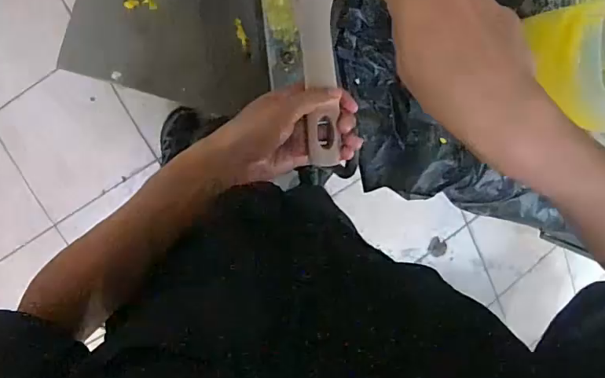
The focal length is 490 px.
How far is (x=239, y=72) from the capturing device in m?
0.64

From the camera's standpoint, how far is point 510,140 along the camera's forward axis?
0.845 feet

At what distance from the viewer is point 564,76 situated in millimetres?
572

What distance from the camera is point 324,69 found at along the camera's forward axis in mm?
448

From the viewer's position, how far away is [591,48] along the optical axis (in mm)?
542

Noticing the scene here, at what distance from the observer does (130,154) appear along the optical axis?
135.3 centimetres

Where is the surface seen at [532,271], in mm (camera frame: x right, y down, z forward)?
(924, 347, 1773)

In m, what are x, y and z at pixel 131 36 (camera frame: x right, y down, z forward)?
(-0.226, -0.201, 0.590)

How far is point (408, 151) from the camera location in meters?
0.67

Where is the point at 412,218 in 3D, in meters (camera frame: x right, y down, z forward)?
(0.378, 0.104, 1.641)

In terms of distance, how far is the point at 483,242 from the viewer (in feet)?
5.73

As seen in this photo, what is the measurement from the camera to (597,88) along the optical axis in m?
0.55
